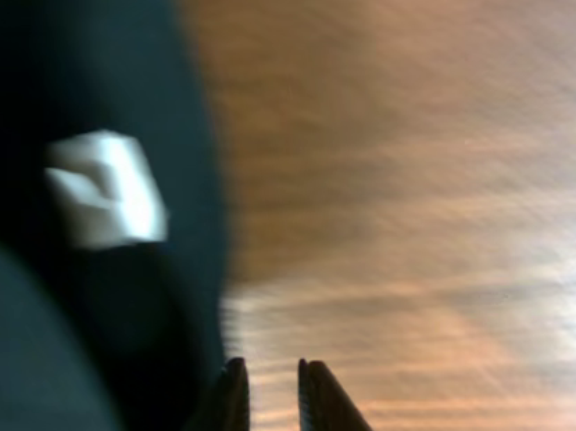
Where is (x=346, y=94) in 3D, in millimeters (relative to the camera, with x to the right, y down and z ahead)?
(18, -37, 137)

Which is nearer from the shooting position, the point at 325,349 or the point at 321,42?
the point at 321,42

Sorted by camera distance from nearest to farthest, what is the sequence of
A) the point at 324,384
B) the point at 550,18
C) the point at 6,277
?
the point at 324,384 → the point at 550,18 → the point at 6,277

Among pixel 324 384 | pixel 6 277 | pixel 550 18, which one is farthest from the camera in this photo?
pixel 6 277

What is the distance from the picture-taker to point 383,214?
14.6cm

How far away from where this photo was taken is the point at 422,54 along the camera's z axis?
13.1 cm

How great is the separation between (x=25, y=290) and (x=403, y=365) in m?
0.132

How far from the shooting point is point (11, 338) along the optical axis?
149 mm

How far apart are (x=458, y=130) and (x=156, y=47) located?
0.313 feet

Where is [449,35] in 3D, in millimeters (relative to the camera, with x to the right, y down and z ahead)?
(46, -52, 128)

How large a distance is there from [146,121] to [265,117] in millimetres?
38

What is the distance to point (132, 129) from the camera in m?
0.143

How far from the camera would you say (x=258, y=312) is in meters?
0.162

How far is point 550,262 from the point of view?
144 millimetres

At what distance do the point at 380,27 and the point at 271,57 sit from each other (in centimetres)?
3.3

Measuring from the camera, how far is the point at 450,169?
0.458 ft

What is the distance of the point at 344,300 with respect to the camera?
0.514 feet

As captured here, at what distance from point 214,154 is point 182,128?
0.013 meters

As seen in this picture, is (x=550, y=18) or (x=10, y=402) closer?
(x=550, y=18)

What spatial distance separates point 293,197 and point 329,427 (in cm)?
9.2

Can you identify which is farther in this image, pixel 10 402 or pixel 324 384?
pixel 10 402

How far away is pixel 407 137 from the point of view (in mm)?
138

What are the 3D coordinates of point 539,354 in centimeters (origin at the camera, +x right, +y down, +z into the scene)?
(8.6, 4.7, 15.4)
